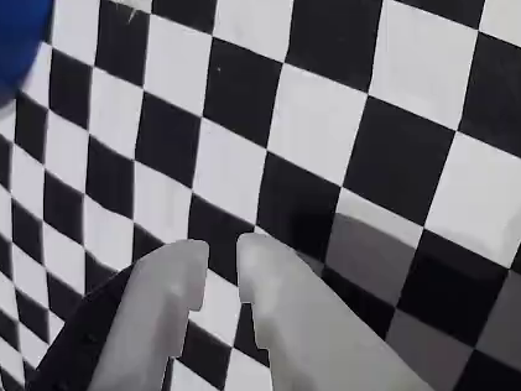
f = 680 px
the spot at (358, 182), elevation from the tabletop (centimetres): 0.0
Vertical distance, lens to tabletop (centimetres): 11.6
